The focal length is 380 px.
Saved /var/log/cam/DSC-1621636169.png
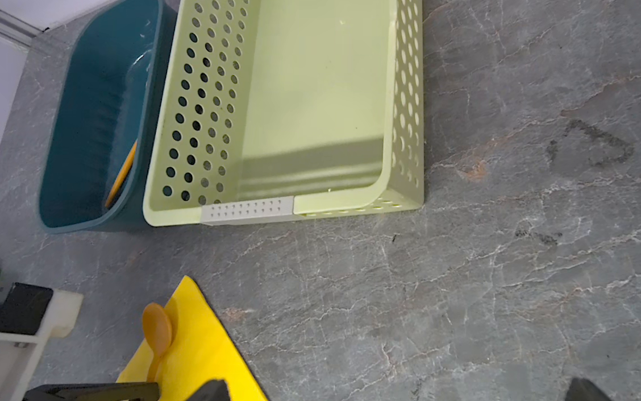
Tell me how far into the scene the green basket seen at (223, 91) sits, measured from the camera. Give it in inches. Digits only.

15.2

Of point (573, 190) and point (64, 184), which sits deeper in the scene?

point (64, 184)

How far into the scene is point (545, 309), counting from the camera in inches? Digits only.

8.6

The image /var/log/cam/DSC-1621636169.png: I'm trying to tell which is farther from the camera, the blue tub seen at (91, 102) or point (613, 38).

blue tub seen at (91, 102)

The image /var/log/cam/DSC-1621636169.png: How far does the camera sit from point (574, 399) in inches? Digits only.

3.1

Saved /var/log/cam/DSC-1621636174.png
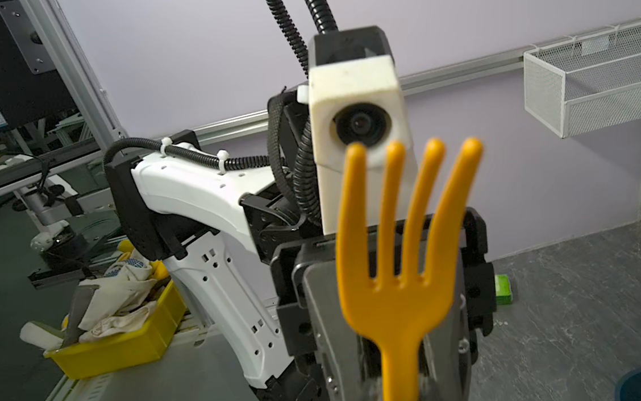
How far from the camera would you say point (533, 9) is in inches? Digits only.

23.8

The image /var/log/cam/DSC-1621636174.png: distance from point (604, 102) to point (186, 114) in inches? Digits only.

27.8

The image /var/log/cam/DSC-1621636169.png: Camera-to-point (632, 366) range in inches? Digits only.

7.3

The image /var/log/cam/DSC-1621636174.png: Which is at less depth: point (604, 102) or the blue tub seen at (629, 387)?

blue tub seen at (629, 387)

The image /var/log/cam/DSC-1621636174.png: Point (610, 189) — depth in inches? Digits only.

28.9

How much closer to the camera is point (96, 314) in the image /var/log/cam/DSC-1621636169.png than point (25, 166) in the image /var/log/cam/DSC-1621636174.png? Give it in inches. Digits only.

13.8

